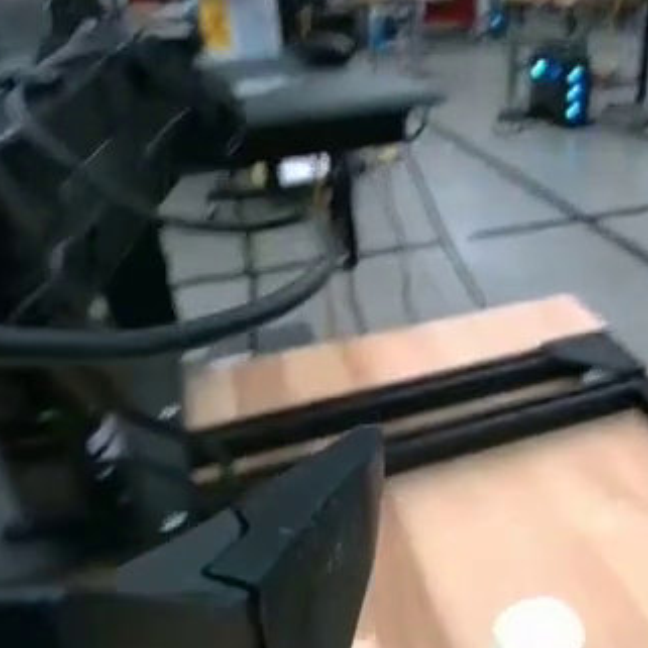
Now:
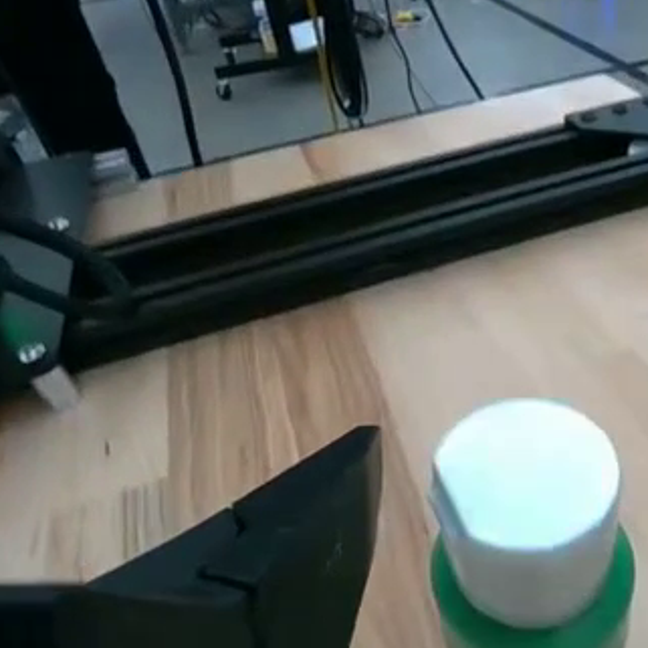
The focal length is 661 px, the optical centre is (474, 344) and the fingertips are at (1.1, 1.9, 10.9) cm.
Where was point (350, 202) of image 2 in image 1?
[382, 406]
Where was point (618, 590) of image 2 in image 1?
out of view
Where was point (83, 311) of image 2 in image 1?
[200, 482]
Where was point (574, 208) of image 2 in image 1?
[545, 422]
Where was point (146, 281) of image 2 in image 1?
[241, 455]
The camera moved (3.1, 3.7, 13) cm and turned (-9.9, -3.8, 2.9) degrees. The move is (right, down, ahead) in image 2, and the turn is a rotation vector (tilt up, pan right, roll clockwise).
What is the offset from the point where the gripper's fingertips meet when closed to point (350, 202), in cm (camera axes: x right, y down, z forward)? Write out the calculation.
Same point in image 1: (382, 406)
Lens distortion: small
Without the rotation = (382, 406) rotated by (9.9, 3.8, -2.9) degrees = (427, 295)
Shift in y = 295 − 202 = 93 px
Pixels from centre = 295 − 344 = -49 px
Depth = (focal length × move down − pixels from centre × move ahead) / shift = (661 × 3.7 − (-49) × 13) / 93 = (2445.7 − (-637)) / 93 = 3082.7 / 93 = 33.1 cm
Right of the camera = (x − centre x) × depth / focal length = (350 − 474) × 33.1 / 661 = -6.2 cm
Down from the camera = (y − centre y) × depth / focal length = (202 − 344) × 33.1 / 661 = -7.1 cm
From the fingertips = (right, down, depth) − fingertips = (-6.2, -7.1, 33.1) − (1.1, 1.9, 10.9) = (-7.3, -9.0, 22.2) cm
Would closing now pinch that exact spot? no
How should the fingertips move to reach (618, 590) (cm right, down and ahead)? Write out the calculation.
Same point in image 1: out of view, so can't triangulate
Depth by eye ≈ 10.1 cm
Right of the camera = (x − centre x) × depth / focal length = (618 − 474) × 10.1 / 661 = 2.2 cm
Down from the camera = (y − centre y) × depth / focal length = (590 − 344) × 10.1 / 661 = 3.8 cm
From the fingertips = (right, down, depth) − fingertips = (2.2, 3.8, 10.1) − (1.1, 1.9, 10.9) = (1.1, 1.9, -0.8) cm
Would closing now pinch that exact spot? maybe
